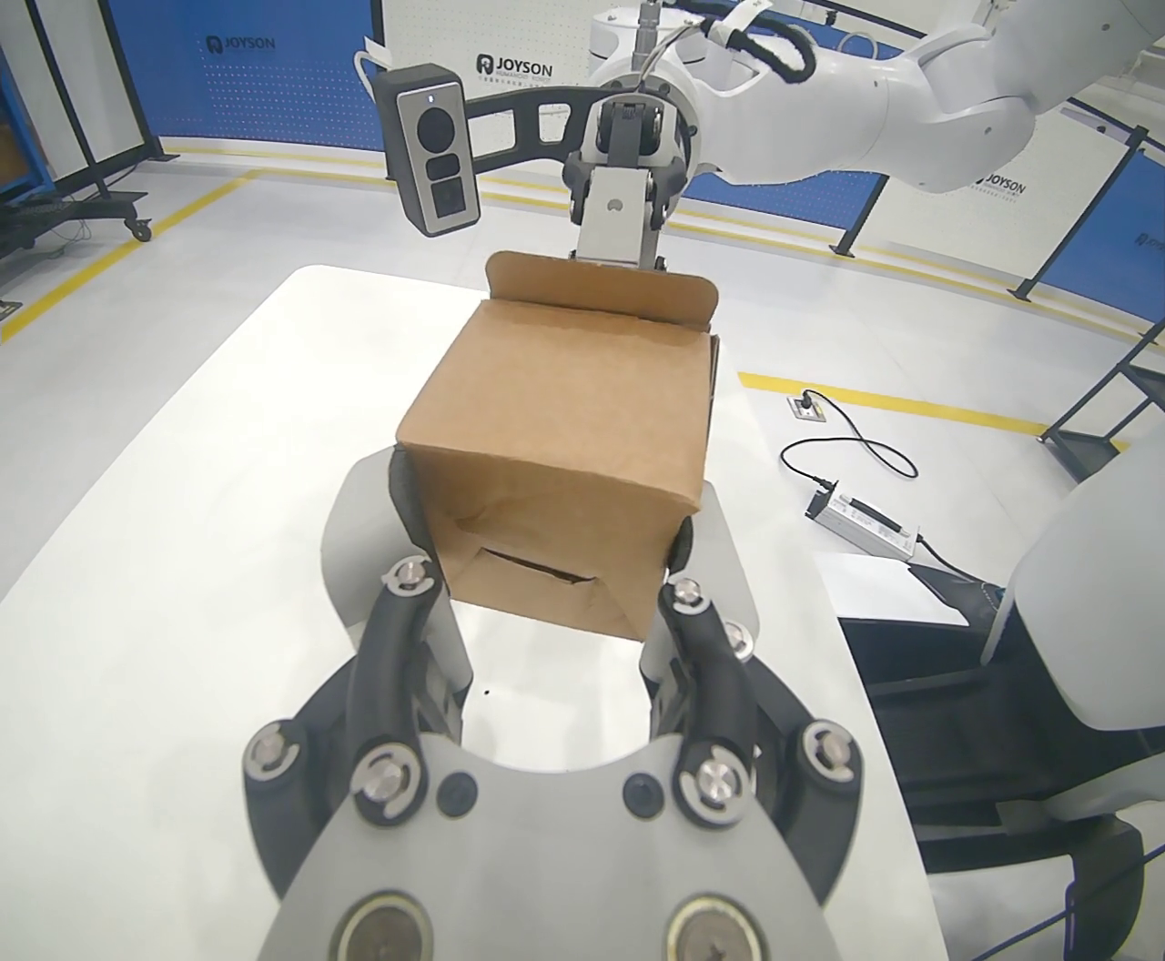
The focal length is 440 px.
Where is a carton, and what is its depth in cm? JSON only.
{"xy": [563, 401], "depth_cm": 11.7}
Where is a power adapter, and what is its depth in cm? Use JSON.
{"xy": [865, 519], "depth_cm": 116.4}
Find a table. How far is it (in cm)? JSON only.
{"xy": [182, 546], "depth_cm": 29.8}
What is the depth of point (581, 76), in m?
2.15
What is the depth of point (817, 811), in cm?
6.3
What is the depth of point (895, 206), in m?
2.61
